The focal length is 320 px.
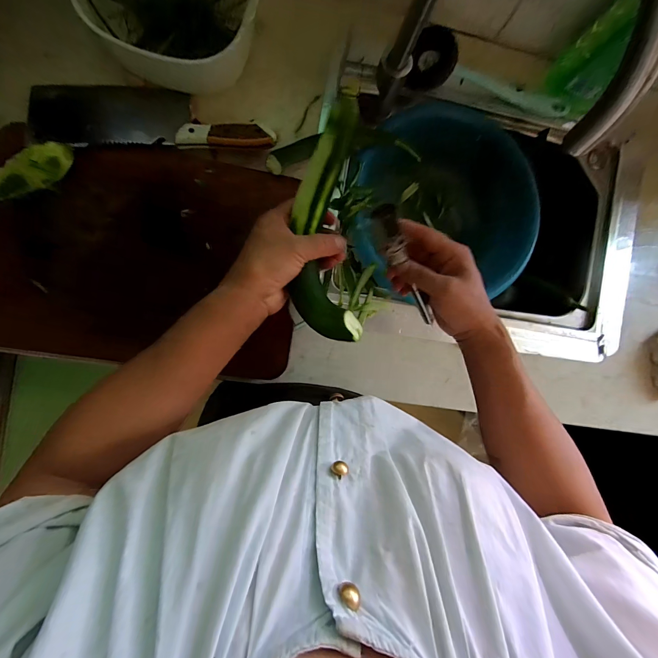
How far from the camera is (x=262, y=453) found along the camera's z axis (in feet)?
0.679

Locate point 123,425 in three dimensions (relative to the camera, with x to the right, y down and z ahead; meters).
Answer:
(-0.158, 0.075, 0.248)

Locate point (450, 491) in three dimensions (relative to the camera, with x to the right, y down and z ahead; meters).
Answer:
(0.077, 0.104, 0.205)

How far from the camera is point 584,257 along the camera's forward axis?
54.9 centimetres

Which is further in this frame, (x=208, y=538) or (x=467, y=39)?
(x=467, y=39)

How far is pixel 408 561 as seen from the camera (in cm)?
16.6

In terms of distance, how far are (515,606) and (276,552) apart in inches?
4.83

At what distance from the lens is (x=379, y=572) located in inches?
6.48

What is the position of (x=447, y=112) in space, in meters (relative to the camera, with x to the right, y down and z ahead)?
(0.201, -0.367, 0.545)

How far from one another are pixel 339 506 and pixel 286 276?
178 mm

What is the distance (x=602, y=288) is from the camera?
0.538 meters

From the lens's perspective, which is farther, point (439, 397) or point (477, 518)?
point (439, 397)

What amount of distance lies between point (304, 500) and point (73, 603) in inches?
4.27

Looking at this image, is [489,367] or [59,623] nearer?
[59,623]

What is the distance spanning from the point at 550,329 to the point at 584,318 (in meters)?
0.072

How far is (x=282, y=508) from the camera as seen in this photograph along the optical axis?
0.594 feet

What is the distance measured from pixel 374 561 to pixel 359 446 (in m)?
0.071

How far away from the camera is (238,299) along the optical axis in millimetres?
260

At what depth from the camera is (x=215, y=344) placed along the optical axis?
0.271m

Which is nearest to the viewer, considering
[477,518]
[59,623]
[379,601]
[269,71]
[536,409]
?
[59,623]

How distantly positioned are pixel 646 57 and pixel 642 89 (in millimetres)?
19

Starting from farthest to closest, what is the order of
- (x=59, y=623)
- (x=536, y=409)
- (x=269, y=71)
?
1. (x=269, y=71)
2. (x=536, y=409)
3. (x=59, y=623)

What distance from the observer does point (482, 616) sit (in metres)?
0.155
